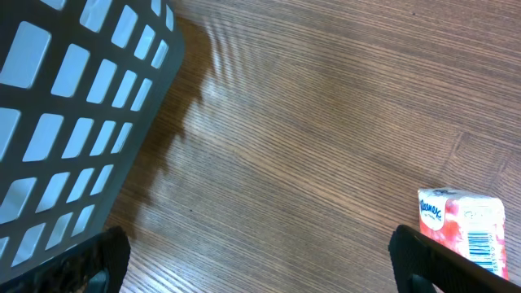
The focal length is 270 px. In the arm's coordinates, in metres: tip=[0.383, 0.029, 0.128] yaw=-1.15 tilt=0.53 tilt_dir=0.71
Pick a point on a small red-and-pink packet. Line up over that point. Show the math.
Small red-and-pink packet: at (461, 215)
Where the gripper would land: (286, 194)
Gap right in the image ≈ 0.113 m
Gap up in the image ≈ -0.005 m
Image right, in the arm's axes = (cos(yaw), sin(yaw)) = (cos(-1.15), sin(-1.15)) = (0.408, -0.913)
Image up, in the arm's axes = (-sin(yaw), cos(yaw)) = (0.913, 0.408)
Move = gap right · image right + gap up · image up = 0.113 · (0.408, -0.913) + (-0.005) · (0.913, 0.408) = (0.042, -0.105) m
Target = tip + move = (0.383, 0.029) + (0.042, -0.105) = (0.425, -0.076) m
Length of the move = √(0.042² + (-0.105)²) = 0.113 m
Lined up before the move (within 0.02 m)? 0.113 ≥ 0.02, so no
